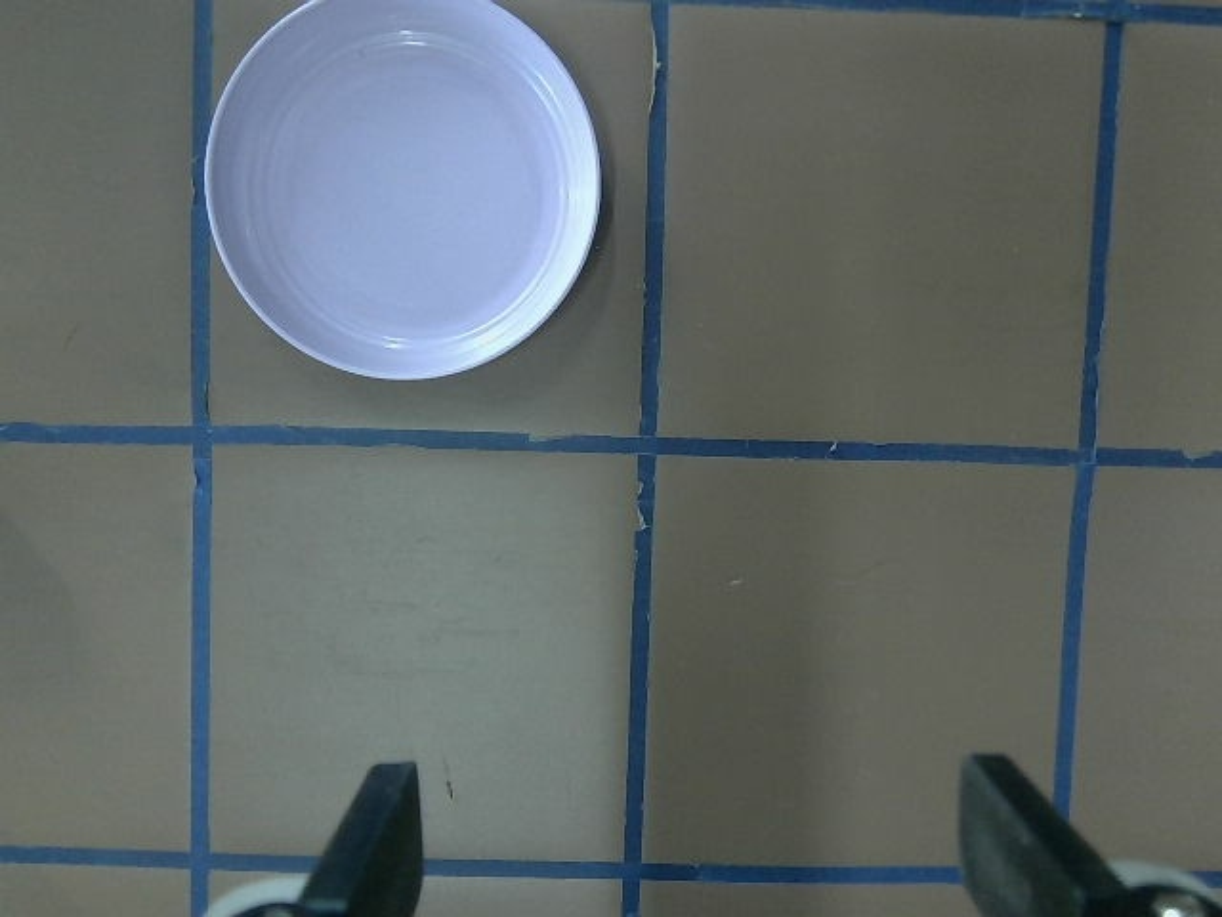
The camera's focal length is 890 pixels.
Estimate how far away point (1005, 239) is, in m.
0.481
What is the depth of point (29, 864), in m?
0.498
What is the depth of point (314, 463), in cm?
48.4
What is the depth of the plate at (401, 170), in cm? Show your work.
Actual span ~ 20.0 cm
Edges: (205, 189), (598, 189)
Span in pixels = 598 - 205 = 393 px
Depth = focal length * actual span / span in pixels = 890 * 20.0 / 393 = 45.3 cm
